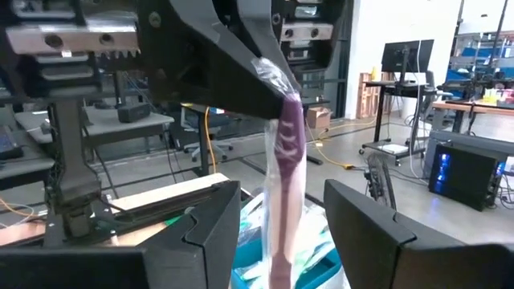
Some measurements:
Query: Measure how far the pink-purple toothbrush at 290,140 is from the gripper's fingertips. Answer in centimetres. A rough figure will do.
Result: 3
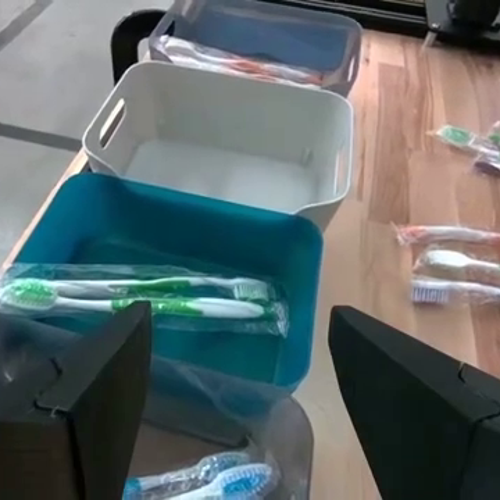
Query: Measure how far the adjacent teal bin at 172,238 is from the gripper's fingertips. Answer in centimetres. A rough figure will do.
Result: 24
